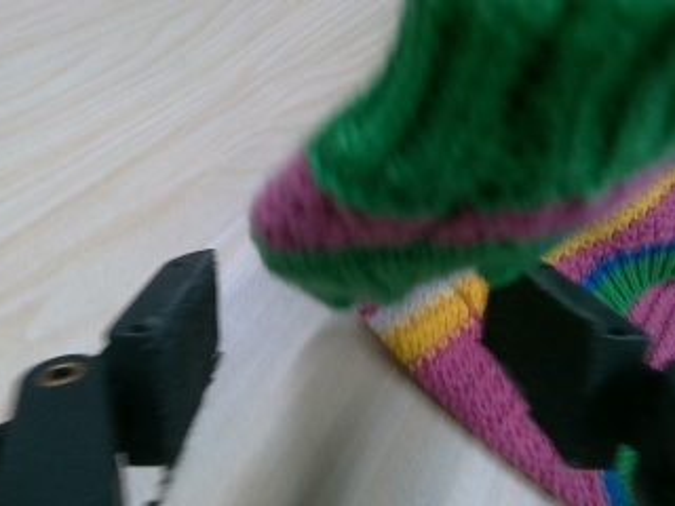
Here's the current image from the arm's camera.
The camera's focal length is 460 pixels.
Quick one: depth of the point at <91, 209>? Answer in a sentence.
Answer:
Relative to the camera, the point at <91, 209> sits at a depth of 7.1 in.
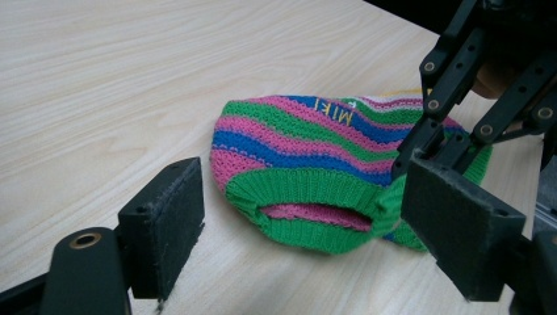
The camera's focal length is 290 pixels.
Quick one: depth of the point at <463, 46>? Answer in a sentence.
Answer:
Relative to the camera, the point at <463, 46> sits at a depth of 6.0 in.
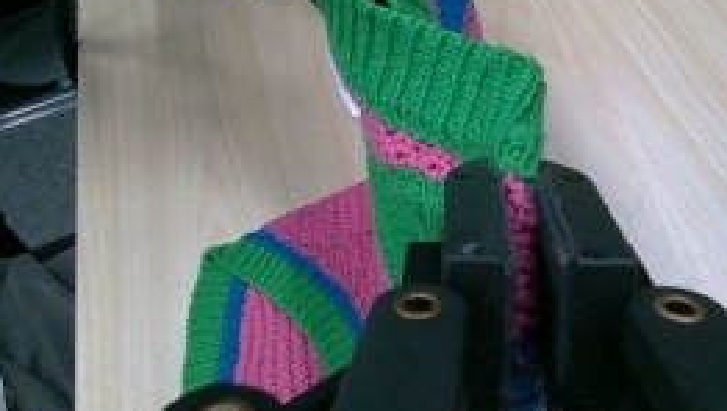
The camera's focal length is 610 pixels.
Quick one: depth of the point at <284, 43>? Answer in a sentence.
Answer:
Relative to the camera, the point at <284, 43> sits at a depth of 14.0 in.
